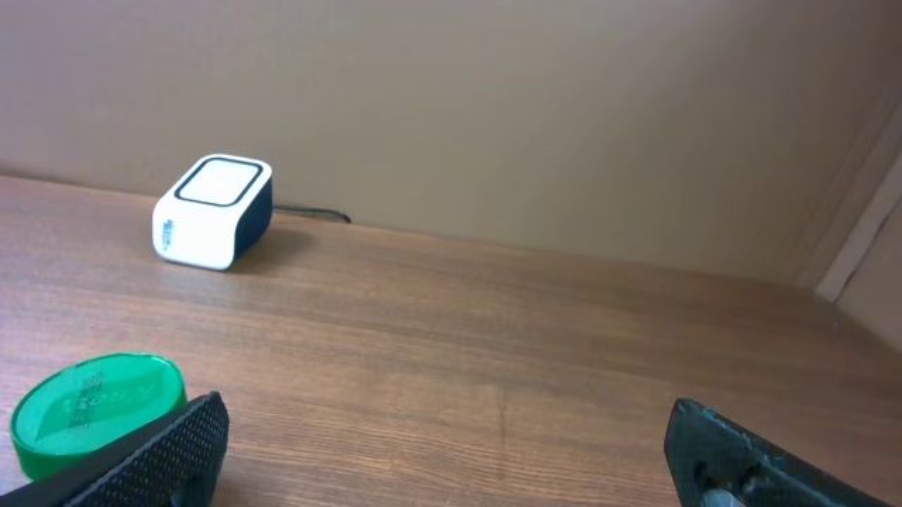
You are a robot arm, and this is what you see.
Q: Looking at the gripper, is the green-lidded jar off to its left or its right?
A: Left
